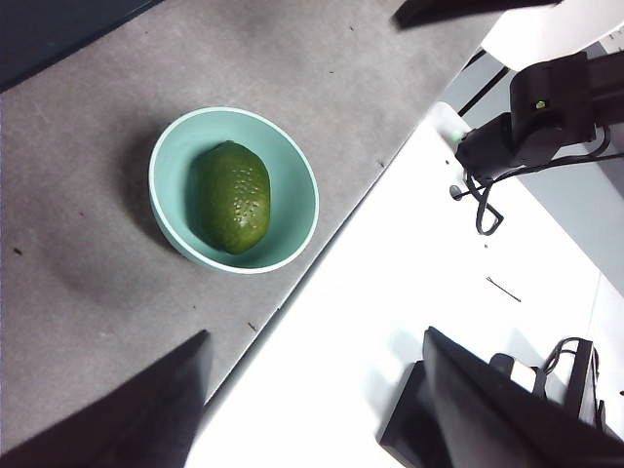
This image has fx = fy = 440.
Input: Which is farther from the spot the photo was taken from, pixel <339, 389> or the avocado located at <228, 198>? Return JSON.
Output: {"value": "pixel <339, 389>"}
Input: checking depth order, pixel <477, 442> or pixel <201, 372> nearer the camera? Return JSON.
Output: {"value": "pixel <477, 442>"}
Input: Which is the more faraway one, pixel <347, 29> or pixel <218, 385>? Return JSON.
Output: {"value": "pixel <347, 29>"}
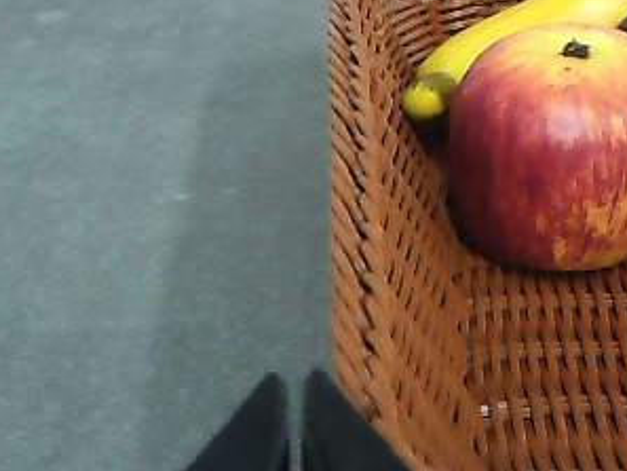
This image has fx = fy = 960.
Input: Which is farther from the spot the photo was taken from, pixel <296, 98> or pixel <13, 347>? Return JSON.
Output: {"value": "pixel <296, 98>"}
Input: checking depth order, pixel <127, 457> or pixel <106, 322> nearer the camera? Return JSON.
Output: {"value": "pixel <127, 457>"}
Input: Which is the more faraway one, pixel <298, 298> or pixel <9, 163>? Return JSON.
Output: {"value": "pixel <9, 163>"}
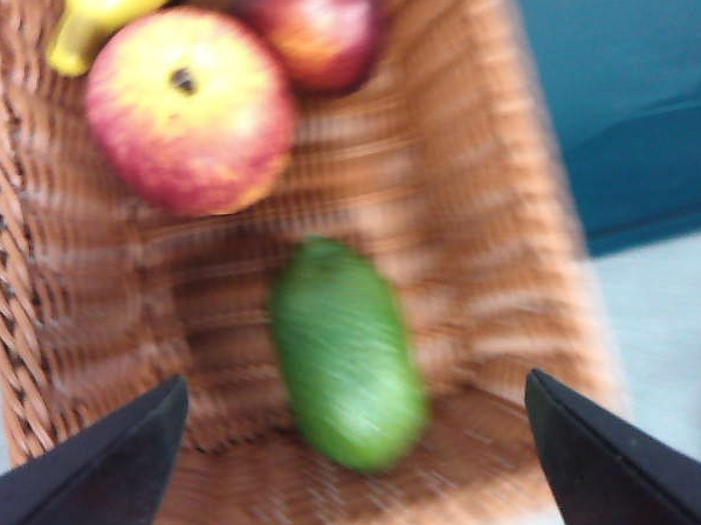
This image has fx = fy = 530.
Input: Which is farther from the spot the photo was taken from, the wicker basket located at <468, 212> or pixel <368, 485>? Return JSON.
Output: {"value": "wicker basket located at <468, 212>"}
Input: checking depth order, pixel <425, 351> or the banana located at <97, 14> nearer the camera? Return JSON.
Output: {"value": "banana located at <97, 14>"}
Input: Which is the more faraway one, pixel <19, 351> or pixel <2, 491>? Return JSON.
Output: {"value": "pixel <19, 351>"}
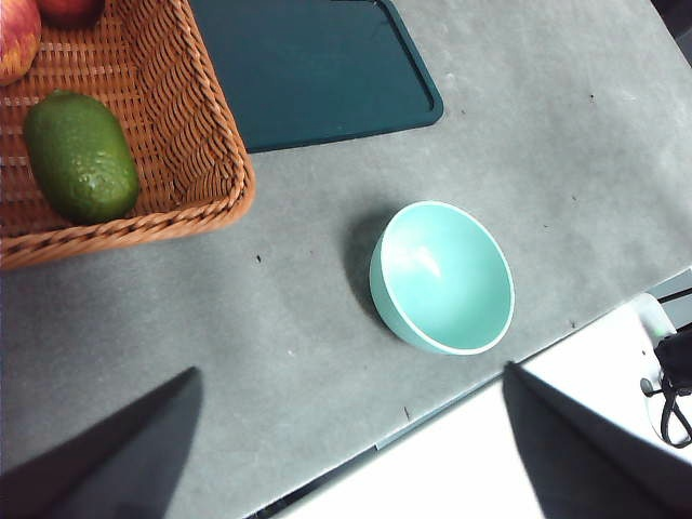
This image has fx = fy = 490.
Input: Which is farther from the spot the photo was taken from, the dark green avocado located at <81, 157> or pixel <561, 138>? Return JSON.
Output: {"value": "pixel <561, 138>"}
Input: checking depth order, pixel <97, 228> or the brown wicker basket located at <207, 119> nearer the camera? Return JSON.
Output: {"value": "pixel <97, 228>"}
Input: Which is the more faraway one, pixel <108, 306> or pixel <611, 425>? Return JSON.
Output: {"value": "pixel <108, 306>"}
